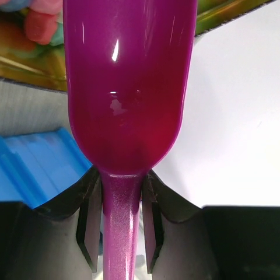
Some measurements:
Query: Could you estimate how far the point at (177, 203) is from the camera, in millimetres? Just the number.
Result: 82
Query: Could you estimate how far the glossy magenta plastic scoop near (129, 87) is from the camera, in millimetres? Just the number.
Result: 99
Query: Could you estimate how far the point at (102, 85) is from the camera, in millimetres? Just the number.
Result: 98
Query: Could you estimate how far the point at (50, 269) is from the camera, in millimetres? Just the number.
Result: 48
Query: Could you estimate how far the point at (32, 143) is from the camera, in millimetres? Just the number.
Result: 311
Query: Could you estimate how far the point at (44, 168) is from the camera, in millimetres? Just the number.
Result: 295
